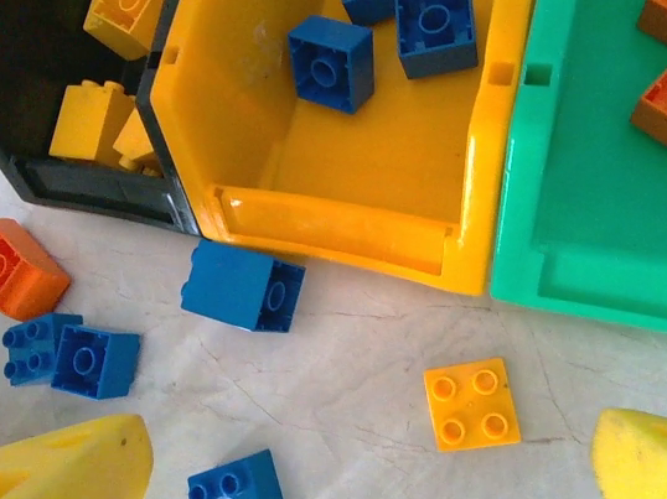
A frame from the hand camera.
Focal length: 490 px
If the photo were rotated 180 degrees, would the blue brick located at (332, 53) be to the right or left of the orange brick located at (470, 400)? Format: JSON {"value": "right"}
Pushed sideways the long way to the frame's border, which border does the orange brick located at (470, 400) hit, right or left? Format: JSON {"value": "left"}
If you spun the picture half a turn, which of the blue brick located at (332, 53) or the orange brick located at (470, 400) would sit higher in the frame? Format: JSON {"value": "the orange brick"}
